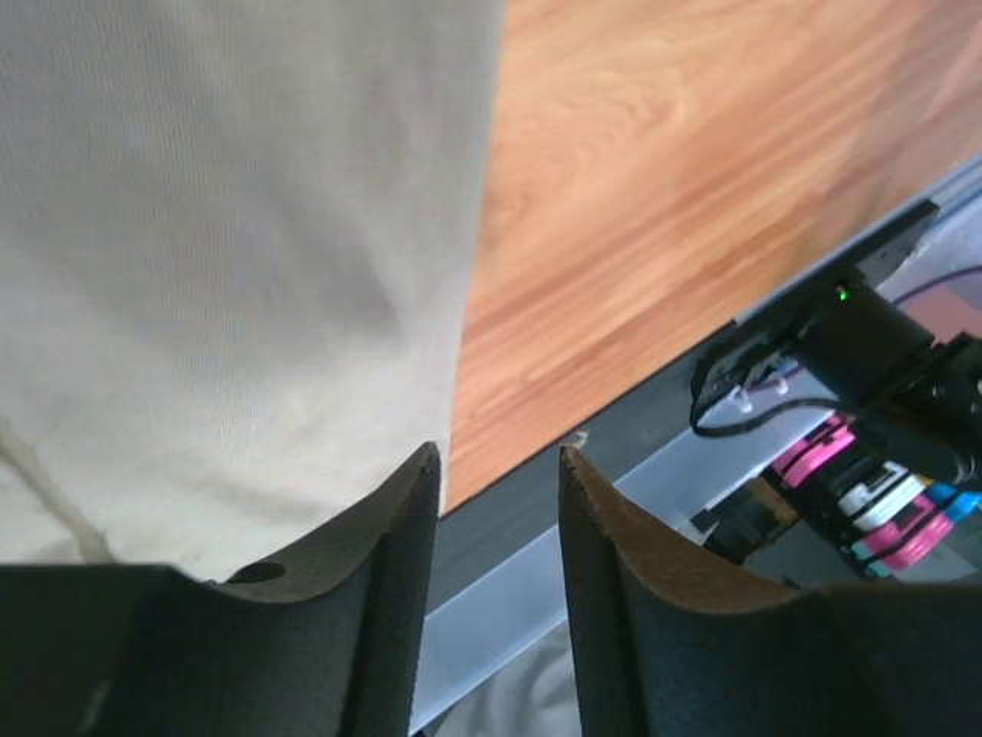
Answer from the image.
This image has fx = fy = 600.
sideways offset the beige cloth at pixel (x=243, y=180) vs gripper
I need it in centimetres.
4.8 centimetres to the left
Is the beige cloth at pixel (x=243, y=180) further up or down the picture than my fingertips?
up
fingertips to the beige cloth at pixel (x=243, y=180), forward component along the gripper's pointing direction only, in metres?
0.019 metres
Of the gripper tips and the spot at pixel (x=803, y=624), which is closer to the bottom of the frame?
the spot at pixel (x=803, y=624)
